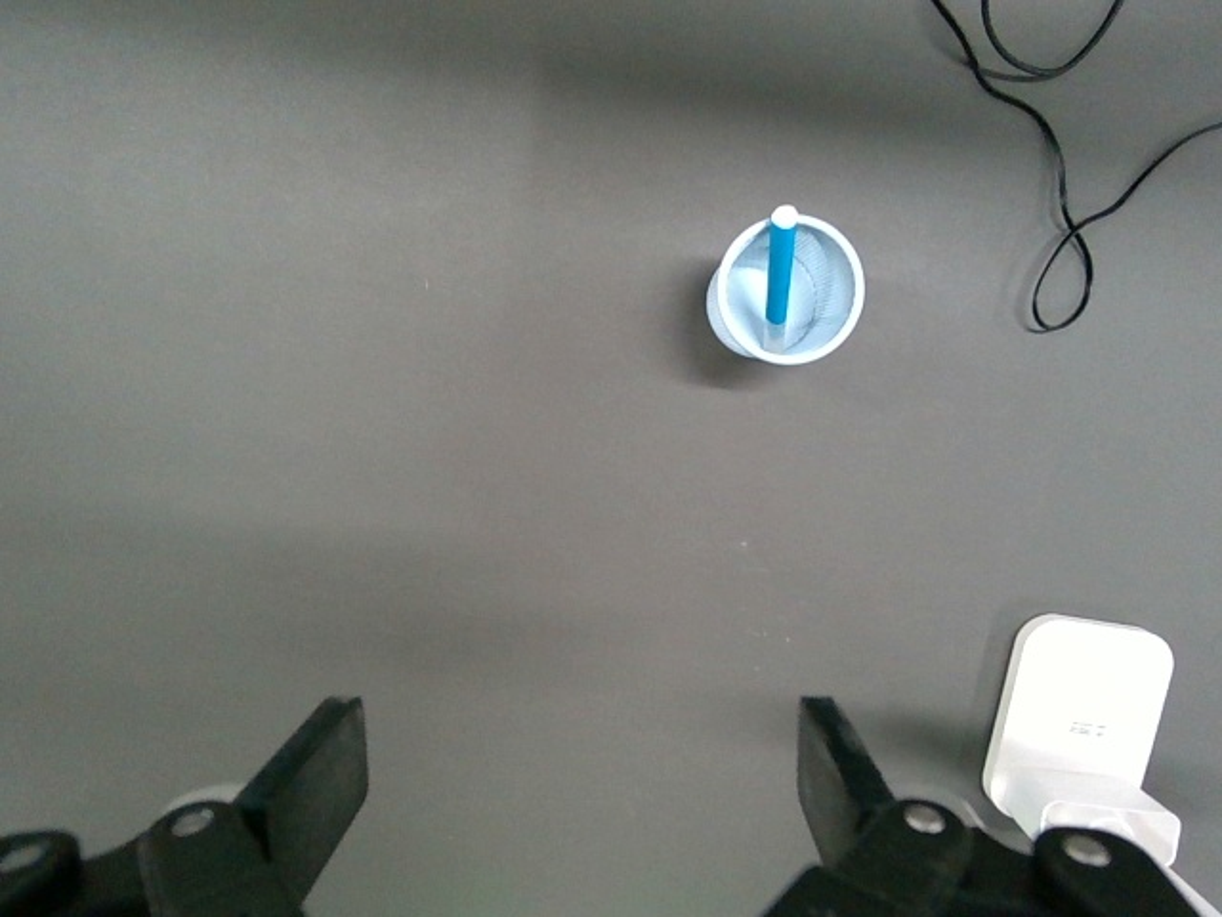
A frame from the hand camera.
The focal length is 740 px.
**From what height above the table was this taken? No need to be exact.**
Roughly 0.56 m.

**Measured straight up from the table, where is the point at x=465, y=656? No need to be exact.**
Roughly 0.00 m.

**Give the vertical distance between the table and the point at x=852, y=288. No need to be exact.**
Roughly 0.09 m.

